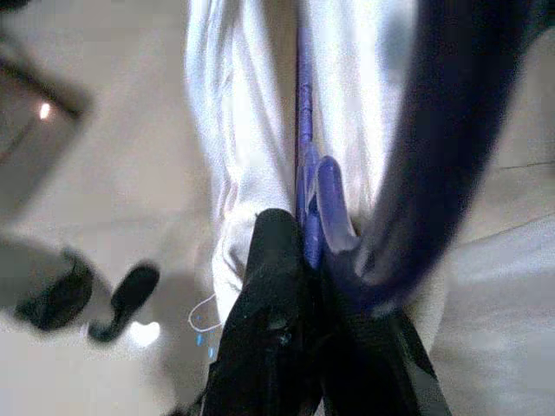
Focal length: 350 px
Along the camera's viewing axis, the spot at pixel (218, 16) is 12.0 cm out.
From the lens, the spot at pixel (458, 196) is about 7.4 cm away.
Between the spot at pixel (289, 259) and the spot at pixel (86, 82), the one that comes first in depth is the spot at pixel (289, 259).
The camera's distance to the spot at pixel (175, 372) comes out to 69.1 cm.
